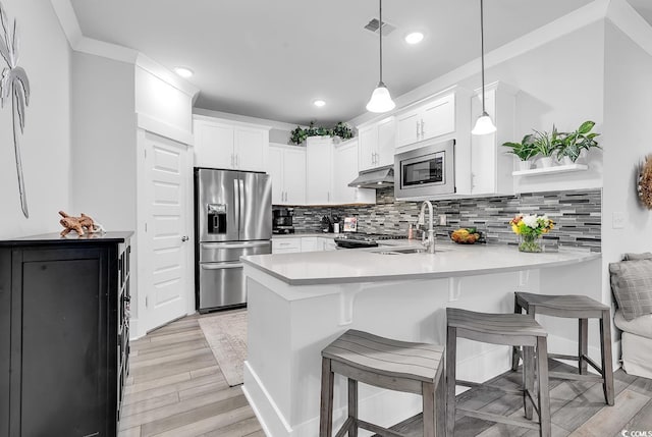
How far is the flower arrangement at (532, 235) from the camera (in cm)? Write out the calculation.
Edge pixels: (510, 224), (555, 224)
Actual size ≈ 32.7 cm
Size in the image = 555 - 510 = 45 px
Focal length ≈ 320 px
Depth = focal length · actual size / size in the image = 320 · 32.7 / 45 = 232.5 cm
